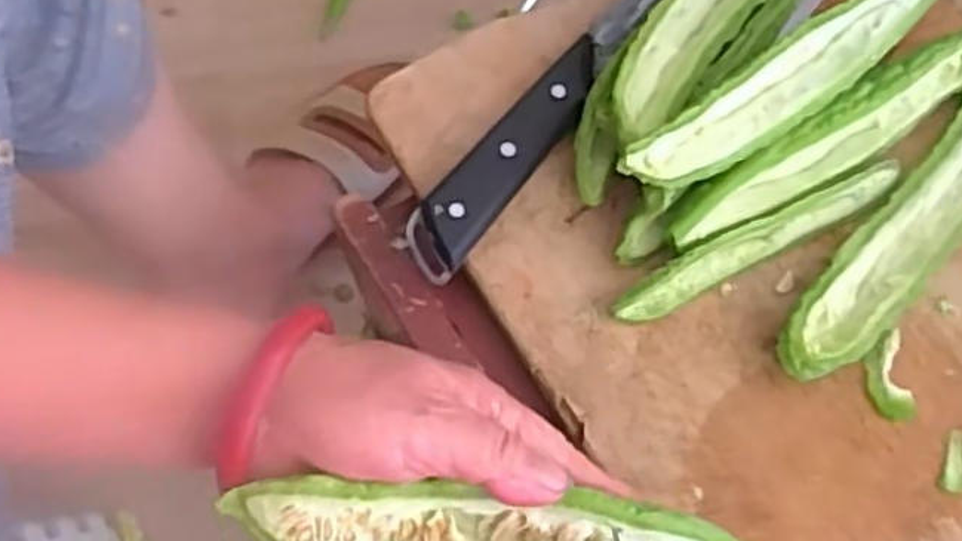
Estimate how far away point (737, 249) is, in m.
0.46
